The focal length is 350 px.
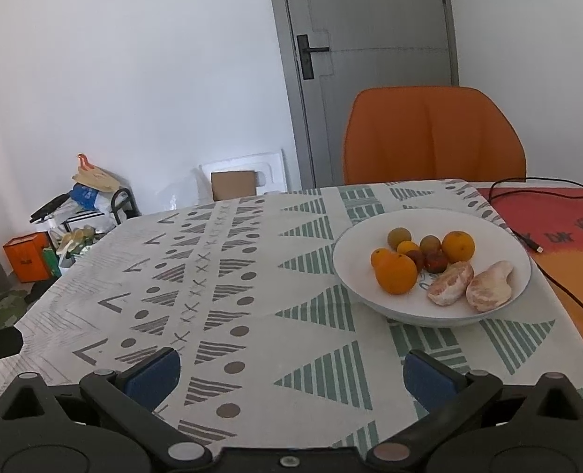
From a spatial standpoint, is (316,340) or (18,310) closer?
(316,340)

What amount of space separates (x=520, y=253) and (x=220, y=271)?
0.34 metres

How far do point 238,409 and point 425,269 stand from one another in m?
0.24

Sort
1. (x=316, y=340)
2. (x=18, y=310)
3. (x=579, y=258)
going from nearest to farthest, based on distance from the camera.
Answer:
(x=316, y=340), (x=579, y=258), (x=18, y=310)

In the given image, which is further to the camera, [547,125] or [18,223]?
[18,223]

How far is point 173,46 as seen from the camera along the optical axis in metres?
1.55

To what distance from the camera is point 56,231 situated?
1858mm

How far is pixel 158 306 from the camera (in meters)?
0.38

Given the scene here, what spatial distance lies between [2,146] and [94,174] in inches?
37.60

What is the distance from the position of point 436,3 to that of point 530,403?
192.5cm

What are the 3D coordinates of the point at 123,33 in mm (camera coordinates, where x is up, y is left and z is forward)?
(1131, 899, 1512)

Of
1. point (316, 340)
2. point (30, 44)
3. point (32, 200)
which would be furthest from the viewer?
point (32, 200)

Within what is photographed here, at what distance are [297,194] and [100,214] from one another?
158.1cm

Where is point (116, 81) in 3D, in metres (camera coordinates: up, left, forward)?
(0.885, 0.963, 1.637)

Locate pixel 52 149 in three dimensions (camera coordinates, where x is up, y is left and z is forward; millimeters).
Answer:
(594, 1516, 1810)

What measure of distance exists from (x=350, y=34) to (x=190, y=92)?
86.2 cm

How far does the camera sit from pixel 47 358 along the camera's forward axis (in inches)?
12.39

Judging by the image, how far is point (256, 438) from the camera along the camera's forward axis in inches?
8.50

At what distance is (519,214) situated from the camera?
0.45 m

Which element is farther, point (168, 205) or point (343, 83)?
point (168, 205)

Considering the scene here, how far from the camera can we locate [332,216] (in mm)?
506

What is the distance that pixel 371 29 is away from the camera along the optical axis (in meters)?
1.48

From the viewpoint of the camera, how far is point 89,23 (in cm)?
146.7
